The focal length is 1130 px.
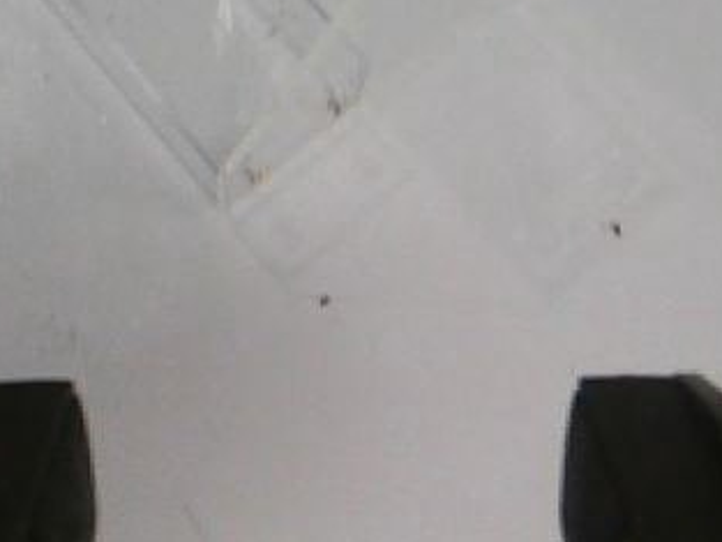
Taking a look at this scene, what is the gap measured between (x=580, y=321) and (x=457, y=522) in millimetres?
66

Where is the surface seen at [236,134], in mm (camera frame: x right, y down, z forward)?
(-37, -40, 331)

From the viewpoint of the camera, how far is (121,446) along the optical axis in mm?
310

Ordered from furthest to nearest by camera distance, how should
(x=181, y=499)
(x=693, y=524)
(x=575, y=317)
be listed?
1. (x=575, y=317)
2. (x=181, y=499)
3. (x=693, y=524)

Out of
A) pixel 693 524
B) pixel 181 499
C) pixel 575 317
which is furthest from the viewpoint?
pixel 575 317

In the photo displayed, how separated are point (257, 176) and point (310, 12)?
5.6 cm

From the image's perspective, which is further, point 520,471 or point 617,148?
point 617,148

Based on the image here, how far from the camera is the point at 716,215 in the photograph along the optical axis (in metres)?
0.344

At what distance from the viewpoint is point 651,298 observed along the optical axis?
336 millimetres

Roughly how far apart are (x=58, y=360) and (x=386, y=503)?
0.097 meters

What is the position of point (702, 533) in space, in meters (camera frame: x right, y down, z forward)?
(0.026, 0.020, 0.090)

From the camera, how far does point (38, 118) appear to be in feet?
1.071

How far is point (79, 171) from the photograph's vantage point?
324mm

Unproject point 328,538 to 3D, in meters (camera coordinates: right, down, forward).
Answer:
(-0.009, 0.071, 0.311)

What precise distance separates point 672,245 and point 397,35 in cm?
10.2

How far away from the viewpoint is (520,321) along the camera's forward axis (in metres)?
0.330

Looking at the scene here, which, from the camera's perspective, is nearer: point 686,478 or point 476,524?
point 686,478

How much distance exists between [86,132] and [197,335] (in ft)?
0.224

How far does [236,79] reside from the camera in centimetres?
33.5

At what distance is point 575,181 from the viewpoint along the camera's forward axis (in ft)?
1.119

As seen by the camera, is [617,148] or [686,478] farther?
[617,148]

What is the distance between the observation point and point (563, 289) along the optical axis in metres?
0.333

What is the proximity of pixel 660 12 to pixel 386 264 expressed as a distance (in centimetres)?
12.1
